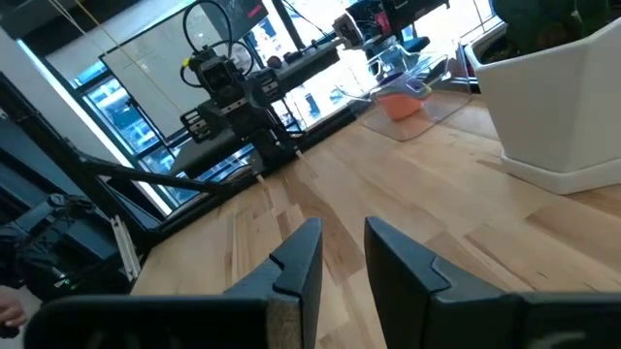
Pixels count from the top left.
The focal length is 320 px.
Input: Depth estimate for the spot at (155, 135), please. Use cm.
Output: That's 349.4 centimetres.
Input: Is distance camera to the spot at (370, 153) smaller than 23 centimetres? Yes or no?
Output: No.
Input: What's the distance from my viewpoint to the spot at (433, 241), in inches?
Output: Its depth is about 12.5 inches.
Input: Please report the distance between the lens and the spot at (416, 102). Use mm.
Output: Maybe 573 millimetres.
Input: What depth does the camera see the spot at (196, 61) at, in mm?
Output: That's 579 millimetres.
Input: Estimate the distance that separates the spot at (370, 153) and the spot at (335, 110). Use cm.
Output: About 30.8 centimetres.
